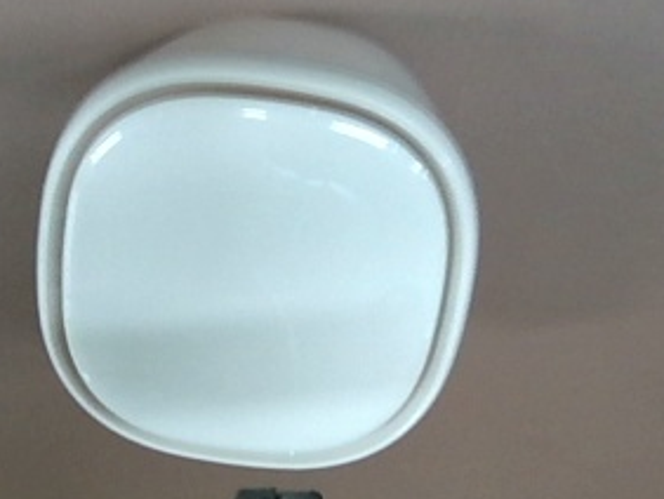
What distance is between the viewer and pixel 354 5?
0.369m

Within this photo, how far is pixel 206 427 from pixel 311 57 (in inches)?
4.80

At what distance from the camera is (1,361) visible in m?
0.439

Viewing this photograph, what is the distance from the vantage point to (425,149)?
262 millimetres

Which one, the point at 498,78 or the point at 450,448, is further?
the point at 450,448

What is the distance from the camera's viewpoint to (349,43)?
0.338m

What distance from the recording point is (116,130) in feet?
0.824

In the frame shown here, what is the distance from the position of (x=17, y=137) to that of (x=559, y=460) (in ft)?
0.983

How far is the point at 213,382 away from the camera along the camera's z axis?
0.286m

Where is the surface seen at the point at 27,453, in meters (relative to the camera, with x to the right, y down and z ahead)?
(-0.153, 0.102, 0.460)

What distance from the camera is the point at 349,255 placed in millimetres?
269

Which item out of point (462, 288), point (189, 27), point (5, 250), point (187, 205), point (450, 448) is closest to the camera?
point (187, 205)

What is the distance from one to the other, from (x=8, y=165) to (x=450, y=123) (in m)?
0.195

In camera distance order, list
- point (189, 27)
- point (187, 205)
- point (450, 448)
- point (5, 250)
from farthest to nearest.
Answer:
point (450, 448) → point (5, 250) → point (189, 27) → point (187, 205)

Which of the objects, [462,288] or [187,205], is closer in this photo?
[187,205]

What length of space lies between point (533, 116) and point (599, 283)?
0.285 ft

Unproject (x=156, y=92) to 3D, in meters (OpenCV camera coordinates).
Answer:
(-0.048, -0.043, 0.248)

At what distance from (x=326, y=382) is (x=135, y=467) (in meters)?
0.212

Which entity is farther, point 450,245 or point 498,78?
point 498,78

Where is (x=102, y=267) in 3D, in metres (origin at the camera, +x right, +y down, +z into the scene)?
(-0.068, 0.005, 0.272)

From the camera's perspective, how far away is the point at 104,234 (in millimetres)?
267

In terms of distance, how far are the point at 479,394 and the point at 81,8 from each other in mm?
253

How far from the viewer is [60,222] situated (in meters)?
0.268
